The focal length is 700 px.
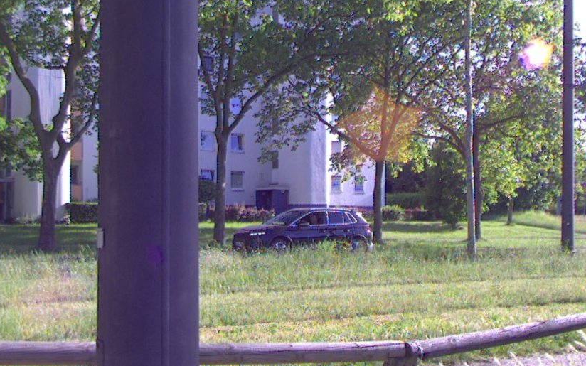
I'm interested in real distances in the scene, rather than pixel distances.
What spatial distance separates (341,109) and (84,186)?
3498 cm

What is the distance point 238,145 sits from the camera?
53.5 m

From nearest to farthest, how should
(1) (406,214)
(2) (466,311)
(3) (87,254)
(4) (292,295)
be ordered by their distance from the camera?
(3) (87,254), (2) (466,311), (4) (292,295), (1) (406,214)

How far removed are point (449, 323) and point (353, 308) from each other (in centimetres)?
205

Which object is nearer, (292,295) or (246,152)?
(292,295)

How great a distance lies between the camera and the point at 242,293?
10629 millimetres

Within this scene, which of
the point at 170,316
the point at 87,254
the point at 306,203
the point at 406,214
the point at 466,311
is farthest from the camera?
the point at 406,214

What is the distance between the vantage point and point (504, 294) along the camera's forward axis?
10.8 metres

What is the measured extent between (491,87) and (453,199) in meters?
15.1

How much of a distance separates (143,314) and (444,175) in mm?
44078

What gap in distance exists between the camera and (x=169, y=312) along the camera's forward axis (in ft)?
27.6

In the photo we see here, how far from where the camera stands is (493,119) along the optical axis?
39.3 metres

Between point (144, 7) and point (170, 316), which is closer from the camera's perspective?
point (144, 7)

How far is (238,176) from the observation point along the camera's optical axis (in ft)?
176

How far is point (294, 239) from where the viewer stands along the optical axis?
2042cm

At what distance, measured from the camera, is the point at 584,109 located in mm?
34933

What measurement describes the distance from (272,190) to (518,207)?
26.4 meters

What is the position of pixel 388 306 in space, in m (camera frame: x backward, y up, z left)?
(-9.44, -1.60, -1.27)

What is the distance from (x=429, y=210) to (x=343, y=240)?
41909mm

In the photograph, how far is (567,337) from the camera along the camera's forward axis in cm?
765

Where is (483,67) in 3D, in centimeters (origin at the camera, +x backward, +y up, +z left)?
(-3238, 499, -857)

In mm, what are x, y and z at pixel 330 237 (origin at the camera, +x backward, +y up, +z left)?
(-18274, -1370, -946)

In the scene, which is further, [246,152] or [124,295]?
[246,152]
